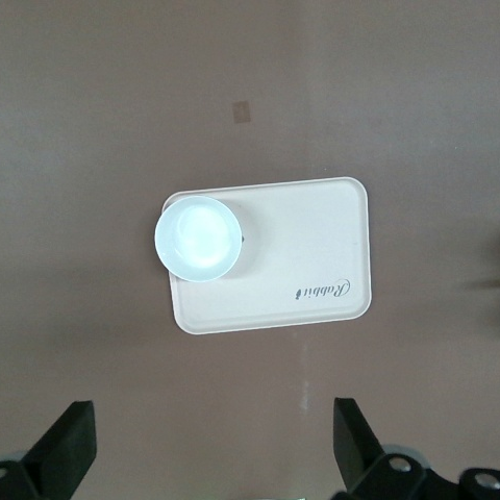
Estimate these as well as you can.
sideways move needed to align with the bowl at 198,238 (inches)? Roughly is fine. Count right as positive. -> -2
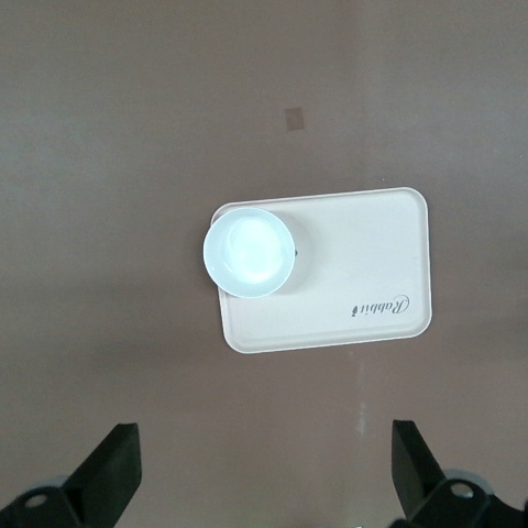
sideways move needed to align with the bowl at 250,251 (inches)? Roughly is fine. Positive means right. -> -2
